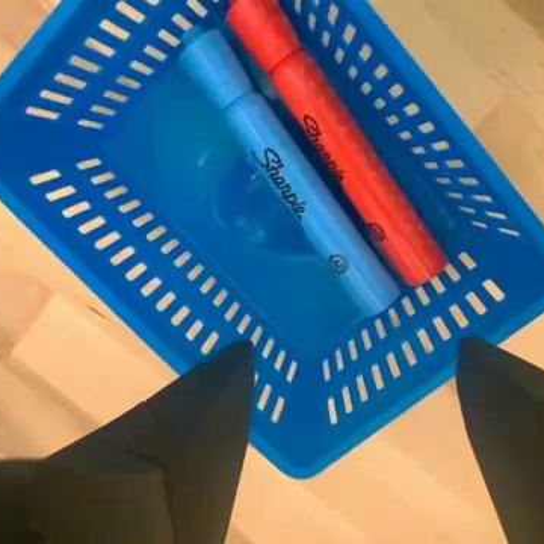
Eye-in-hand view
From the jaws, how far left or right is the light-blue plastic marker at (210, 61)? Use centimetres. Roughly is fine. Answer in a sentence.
The lateral move that lines the hand up with the light-blue plastic marker at (210, 61) is 4cm to the left.

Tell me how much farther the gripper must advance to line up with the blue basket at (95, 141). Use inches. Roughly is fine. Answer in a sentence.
In the pointing direction, the distance still to close between the jaws and the blue basket at (95, 141) is 4in.

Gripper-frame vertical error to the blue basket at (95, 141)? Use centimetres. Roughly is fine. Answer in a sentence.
For the arm to point straight at the blue basket at (95, 141), its up/down shift in the gripper frame is 4cm up.

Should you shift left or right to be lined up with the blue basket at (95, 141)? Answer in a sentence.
Horizontally, the blue basket at (95, 141) is offset from the gripper to the left.

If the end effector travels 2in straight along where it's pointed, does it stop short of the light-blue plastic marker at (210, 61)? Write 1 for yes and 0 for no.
1

